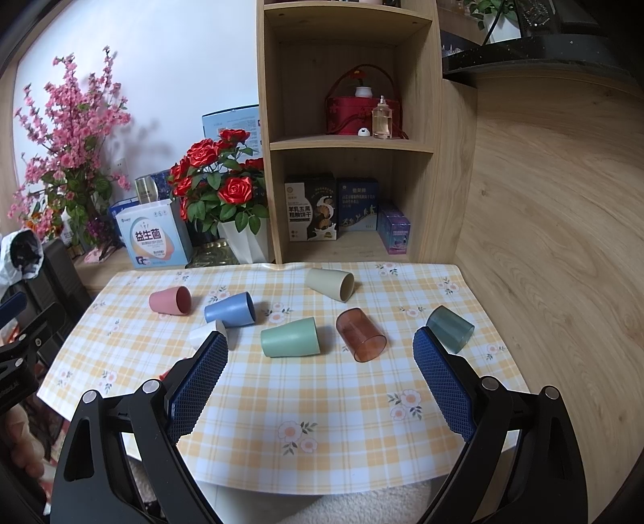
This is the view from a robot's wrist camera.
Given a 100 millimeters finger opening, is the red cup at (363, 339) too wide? No
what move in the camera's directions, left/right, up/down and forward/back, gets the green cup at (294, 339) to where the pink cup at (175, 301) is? 291 millimeters to the left, 49 millimeters up, 82 millimeters forward
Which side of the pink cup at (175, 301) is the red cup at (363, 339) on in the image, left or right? Right
